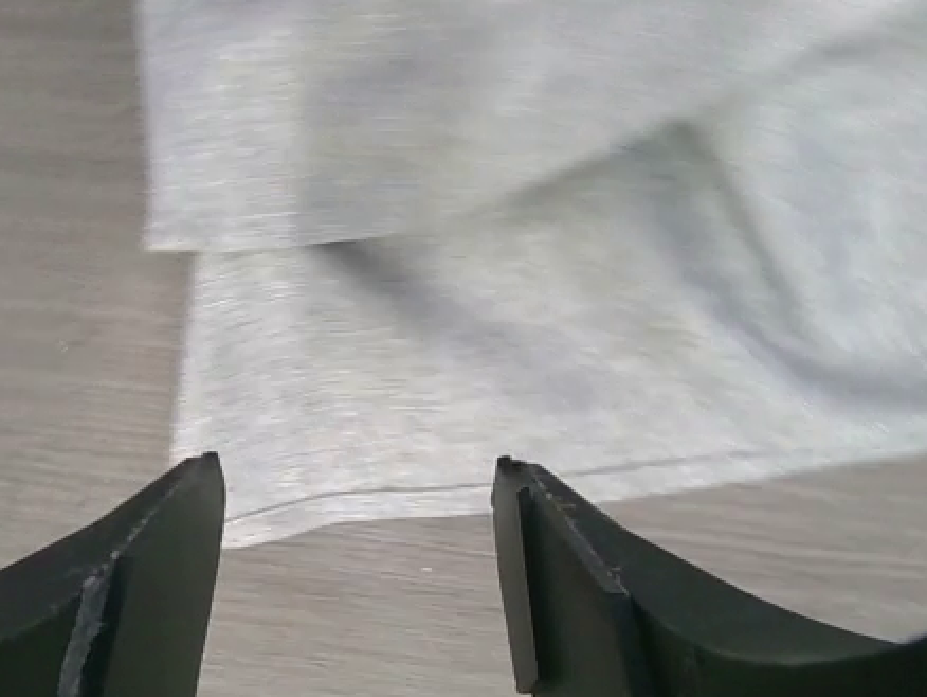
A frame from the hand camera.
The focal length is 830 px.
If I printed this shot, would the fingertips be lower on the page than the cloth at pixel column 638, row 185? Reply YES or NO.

YES

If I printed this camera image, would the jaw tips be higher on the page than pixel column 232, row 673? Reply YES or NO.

YES

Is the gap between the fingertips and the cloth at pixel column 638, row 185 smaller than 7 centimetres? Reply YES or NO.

NO

